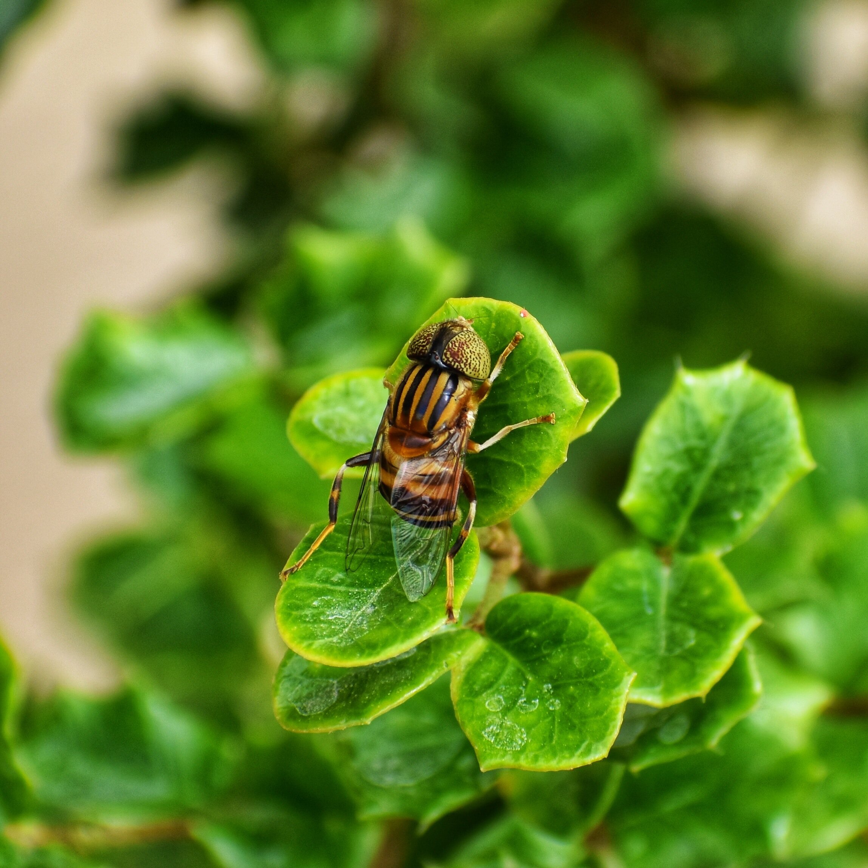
Give your best guess for how wide the fly is. Use cm.
0.5 cm
I'd like the real length of the fly, please. Use cm.
1.5 cm
What's the depth of the fly in this frame (cm)?
7.9 cm
